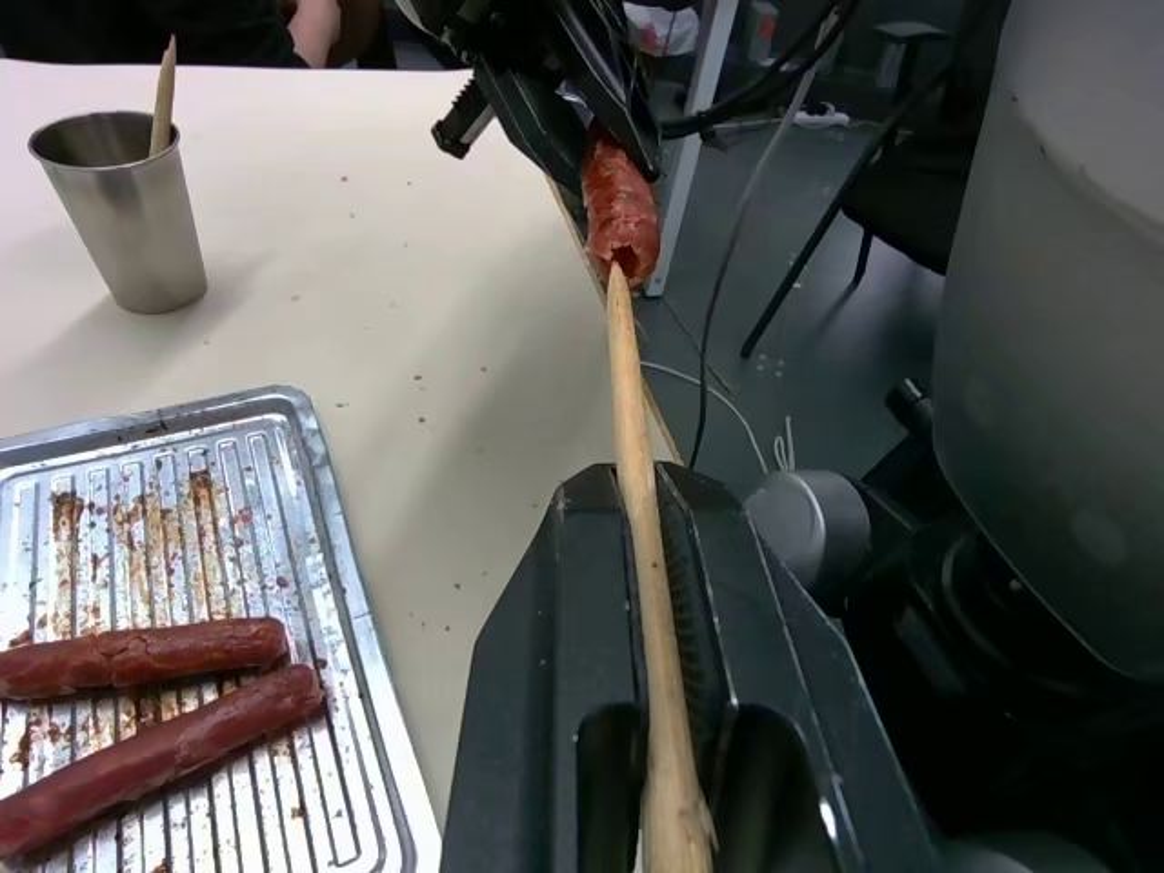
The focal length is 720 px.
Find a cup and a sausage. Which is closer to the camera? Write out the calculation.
Cup: at (122, 195), depth ≈ 35.5 cm
Sausage: at (280, 699), depth ≈ 23.5 cm
Comparison: 23.5 < 35.5
Closer: sausage
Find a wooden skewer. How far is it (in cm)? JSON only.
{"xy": [677, 822], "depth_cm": 6.0}
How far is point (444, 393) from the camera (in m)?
0.373
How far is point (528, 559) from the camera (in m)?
0.073
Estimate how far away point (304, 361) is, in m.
0.380
